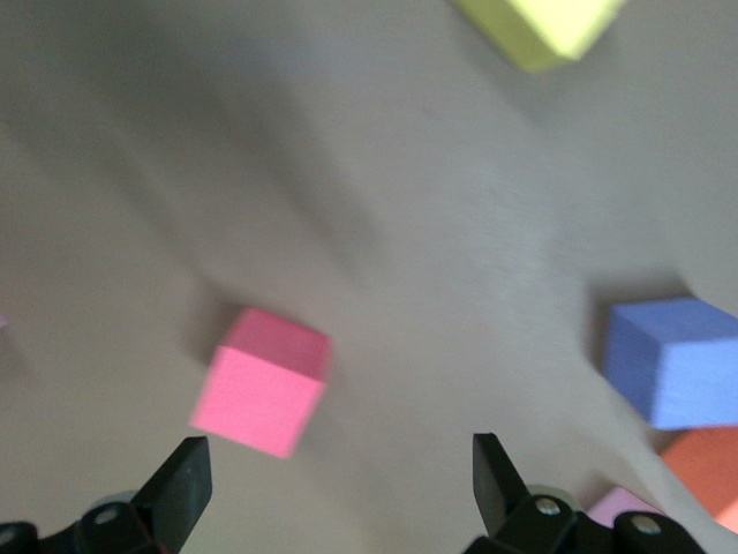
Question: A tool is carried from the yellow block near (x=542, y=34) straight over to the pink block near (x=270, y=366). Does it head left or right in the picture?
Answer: Left

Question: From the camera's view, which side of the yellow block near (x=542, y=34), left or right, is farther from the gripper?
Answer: Right

